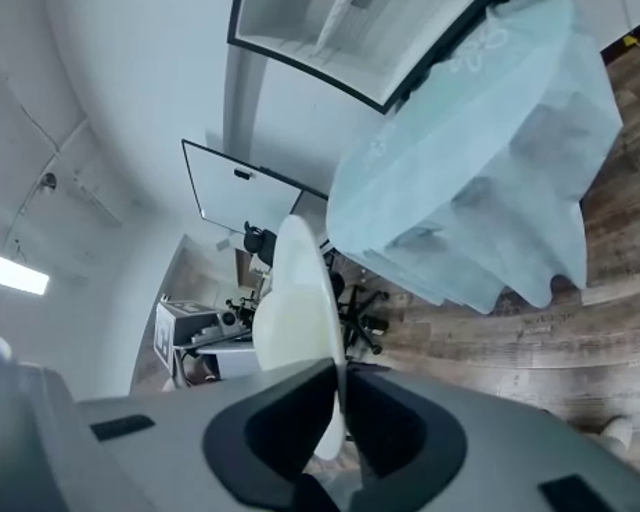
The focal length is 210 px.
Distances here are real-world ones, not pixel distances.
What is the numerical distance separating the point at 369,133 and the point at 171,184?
2.325 meters

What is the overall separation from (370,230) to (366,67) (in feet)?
1.643

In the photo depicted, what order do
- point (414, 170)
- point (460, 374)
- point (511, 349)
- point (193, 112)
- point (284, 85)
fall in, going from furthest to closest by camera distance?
point (193, 112) → point (284, 85) → point (460, 374) → point (511, 349) → point (414, 170)

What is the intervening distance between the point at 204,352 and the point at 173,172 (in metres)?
2.300

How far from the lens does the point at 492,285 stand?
1.292 ft

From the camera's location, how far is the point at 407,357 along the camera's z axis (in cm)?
105.5

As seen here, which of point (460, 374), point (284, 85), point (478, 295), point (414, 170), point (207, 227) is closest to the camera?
point (414, 170)

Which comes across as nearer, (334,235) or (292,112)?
(334,235)

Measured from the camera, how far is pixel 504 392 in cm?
51.9

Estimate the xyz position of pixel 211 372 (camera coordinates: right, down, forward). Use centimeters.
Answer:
(-11.2, 11.8, 18.6)

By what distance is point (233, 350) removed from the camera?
174mm

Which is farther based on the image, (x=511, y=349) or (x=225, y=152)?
(x=225, y=152)

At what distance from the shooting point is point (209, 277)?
12.232 ft

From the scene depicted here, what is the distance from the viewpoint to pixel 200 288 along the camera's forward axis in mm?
3614

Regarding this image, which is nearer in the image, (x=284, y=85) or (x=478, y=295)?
(x=478, y=295)

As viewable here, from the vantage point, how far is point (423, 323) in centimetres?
104.2

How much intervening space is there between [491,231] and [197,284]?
4.241m

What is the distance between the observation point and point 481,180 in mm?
192

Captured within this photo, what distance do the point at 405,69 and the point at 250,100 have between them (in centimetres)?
112.1

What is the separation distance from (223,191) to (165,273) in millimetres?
1894

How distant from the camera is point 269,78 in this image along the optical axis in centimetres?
95.9

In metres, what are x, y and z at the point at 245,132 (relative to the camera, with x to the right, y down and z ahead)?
(-0.549, -0.892, 1.356)

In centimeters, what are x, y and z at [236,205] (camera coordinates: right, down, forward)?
(-75.1, -44.8, 179.0)
